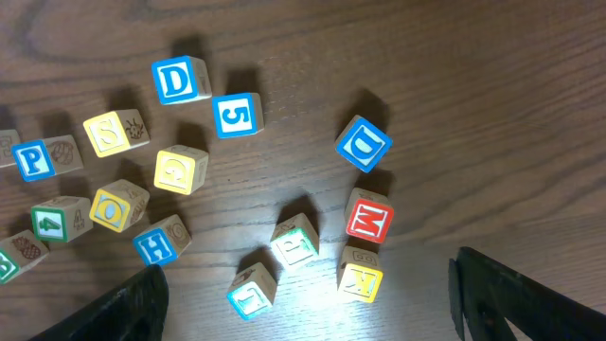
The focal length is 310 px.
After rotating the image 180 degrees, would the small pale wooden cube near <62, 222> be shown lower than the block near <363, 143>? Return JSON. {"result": "no"}
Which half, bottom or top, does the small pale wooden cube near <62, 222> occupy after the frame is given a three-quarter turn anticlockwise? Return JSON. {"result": "top"}
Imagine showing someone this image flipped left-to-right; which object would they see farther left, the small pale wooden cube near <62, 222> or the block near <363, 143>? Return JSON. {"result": "the block"}
